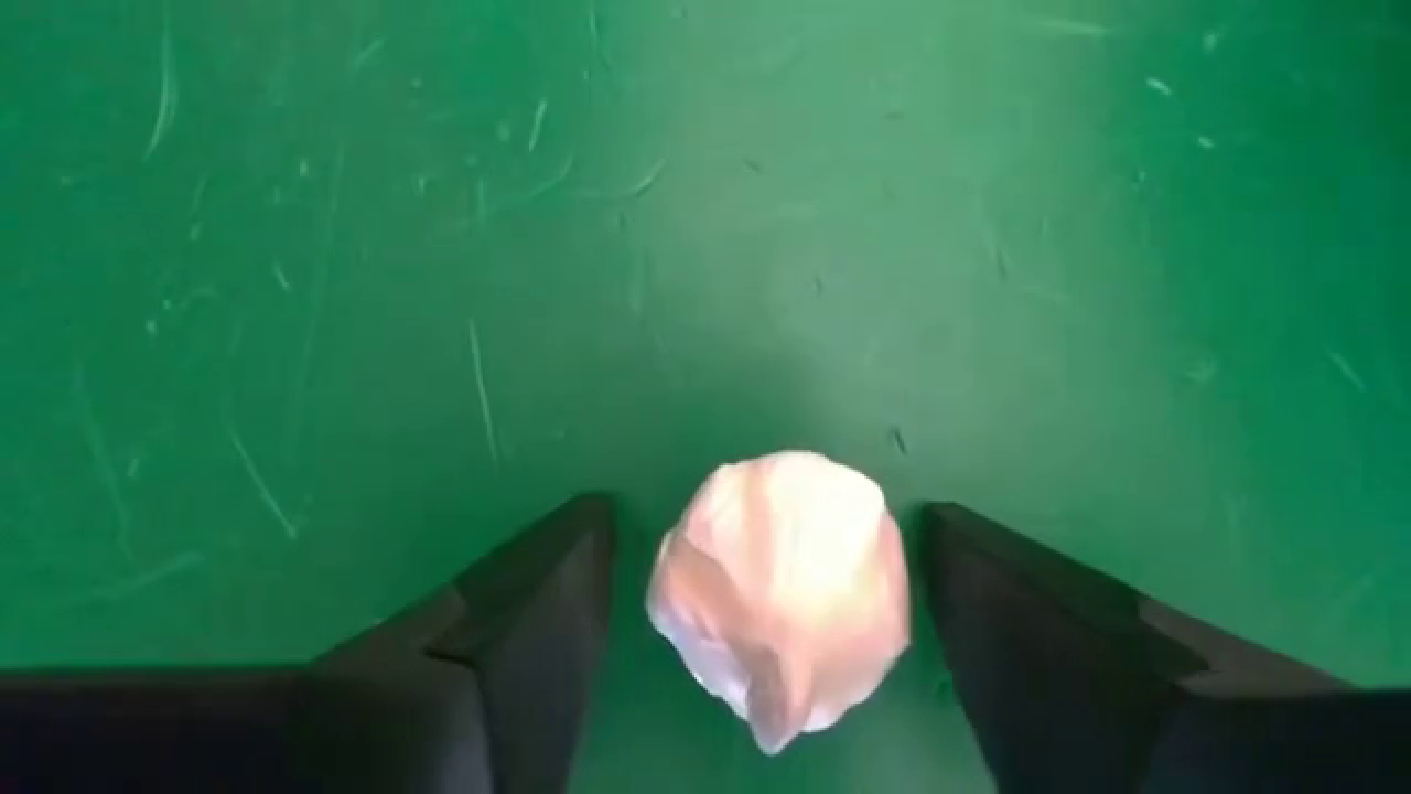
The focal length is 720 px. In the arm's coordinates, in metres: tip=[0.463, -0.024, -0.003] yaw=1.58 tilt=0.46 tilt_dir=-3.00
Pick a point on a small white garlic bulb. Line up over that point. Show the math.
Small white garlic bulb: at (783, 594)
Where the gripper would land: (775, 521)
Error right in the image: about 0.000 m
Error up in the image: about -0.007 m
Image right, in the arm's axes = (cos(yaw), sin(yaw)) = (cos(1.58), sin(1.58)) = (-0.009, 1.000)
Image up, in the arm's axes = (-sin(yaw), cos(yaw)) = (-1.000, -0.009)
Move = error right * image right + error up * image up = 0.000 * (-0.009, 1.000) + (-0.007) * (-1.000, -0.009) = (0.007, 0.000) m
New position = tip + move = (0.463, -0.024) + (0.007, 0.000) = (0.470, -0.024) m
Distance to move = sqrt(0.007^2 + 0.000^2) = 0.007 m
Lined up before the move (within 0.02 m)? 0.007 < 0.02, so yes
